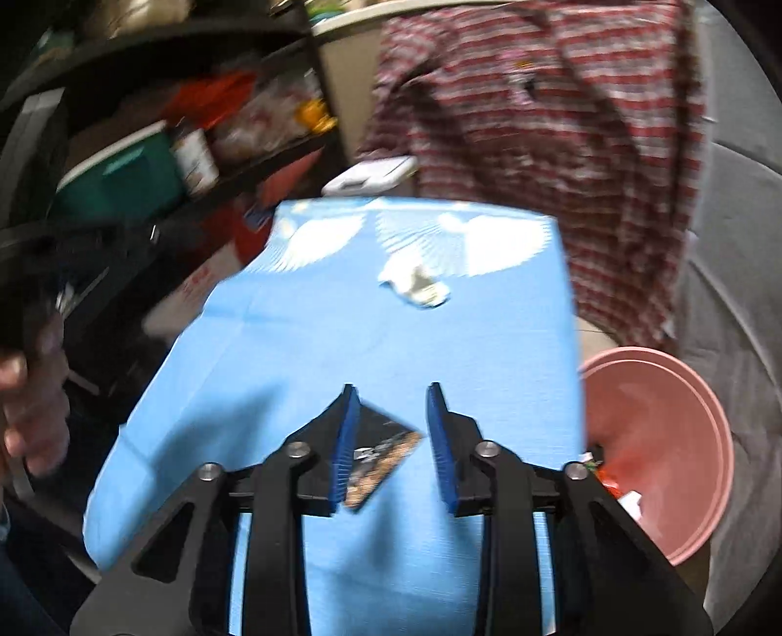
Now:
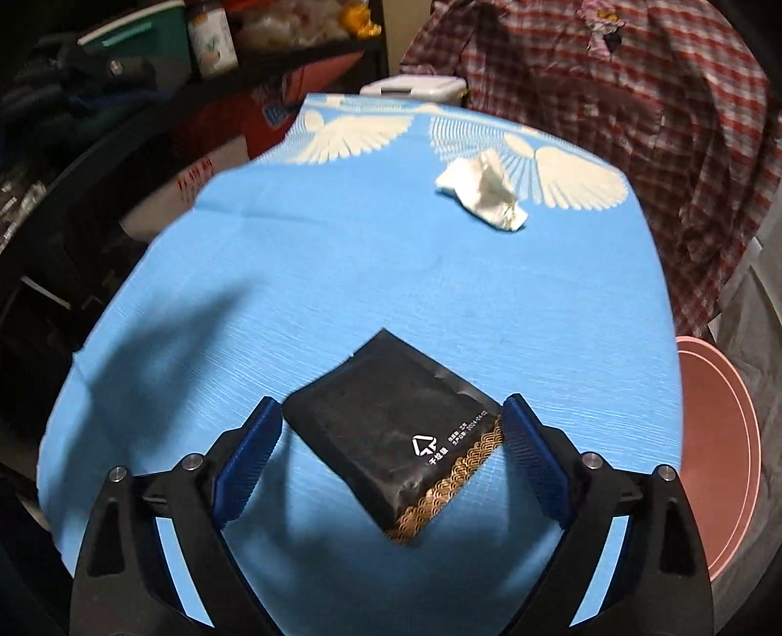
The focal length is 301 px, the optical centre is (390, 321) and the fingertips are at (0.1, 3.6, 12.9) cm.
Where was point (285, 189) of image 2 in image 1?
[270, 297]
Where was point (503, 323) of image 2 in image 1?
[424, 376]
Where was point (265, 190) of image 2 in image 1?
[254, 298]
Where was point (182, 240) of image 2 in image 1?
[195, 342]
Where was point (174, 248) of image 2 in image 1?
[190, 348]
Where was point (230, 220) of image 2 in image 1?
[232, 325]
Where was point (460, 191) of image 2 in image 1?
[396, 283]
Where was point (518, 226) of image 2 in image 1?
[442, 300]
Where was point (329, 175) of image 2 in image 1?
[301, 279]
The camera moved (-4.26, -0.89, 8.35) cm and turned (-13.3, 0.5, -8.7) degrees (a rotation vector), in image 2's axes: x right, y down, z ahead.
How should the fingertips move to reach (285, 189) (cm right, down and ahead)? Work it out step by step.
Same point in image 1: (270, 297)
Lens distortion: too large to triangulate
Depth by eye ≈ 26.9 cm
Right of the camera ≈ -10.6 cm
Down from the camera ≈ -13.3 cm
Offset = (right, down, depth) - fingertips = (-10.6, -13.3, 26.9) - (0.1, 3.6, 12.9) = (-10.7, -16.9, 14.0) cm
Between the fingers? no
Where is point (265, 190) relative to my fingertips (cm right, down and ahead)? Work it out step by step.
Same point in image 1: (254, 298)
Lens distortion: too large to triangulate
Depth by eye ≈ 27.1 cm
Right of the camera ≈ -13.0 cm
Down from the camera ≈ -13.6 cm
Offset = (right, down, depth) - fingertips = (-13.0, -13.6, 27.1) - (0.1, 3.6, 12.9) = (-13.1, -17.2, 14.2) cm
Between the fingers? no
